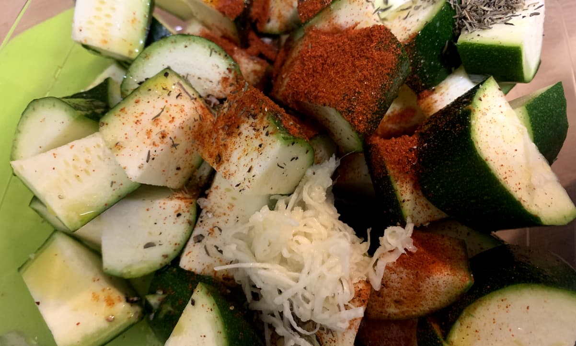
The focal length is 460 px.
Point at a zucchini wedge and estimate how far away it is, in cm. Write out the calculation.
Pixel: (76, 179)
Opposite edges: (15, 174), (139, 184)
Size in the image = √((139 - 15)² + (184 - 174)²) = 124 px
Physical size ≈ 3.6 cm
Distance = focal length × physical size / size in the image = 460 × 3.6 / 124 = 13.4 cm
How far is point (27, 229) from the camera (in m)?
0.16
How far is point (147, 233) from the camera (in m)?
0.14
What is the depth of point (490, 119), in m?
0.12
